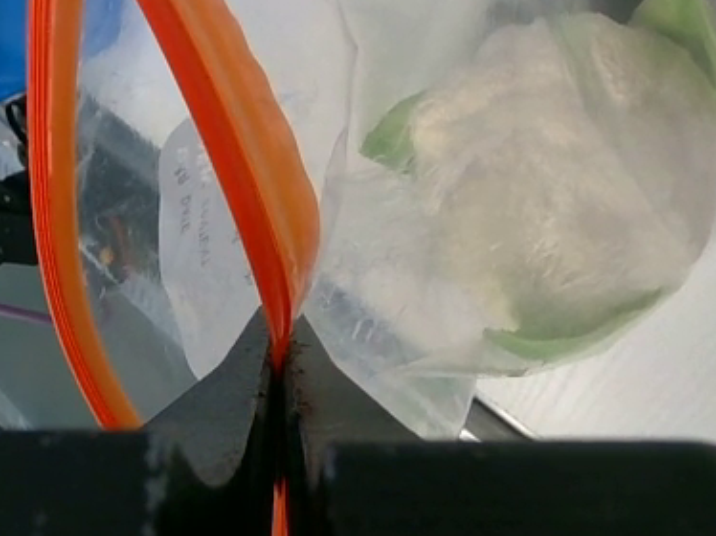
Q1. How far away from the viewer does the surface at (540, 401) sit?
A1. 16.3 inches.

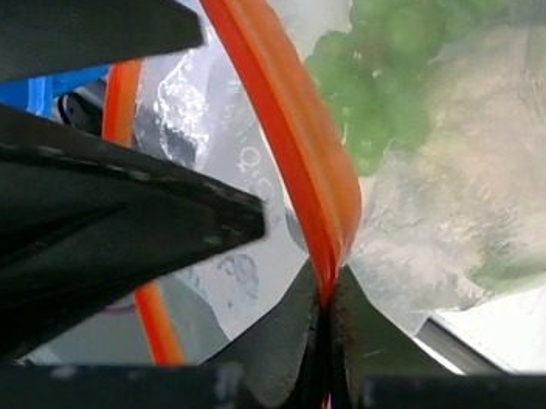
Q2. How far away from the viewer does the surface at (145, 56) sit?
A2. 8.9 inches.

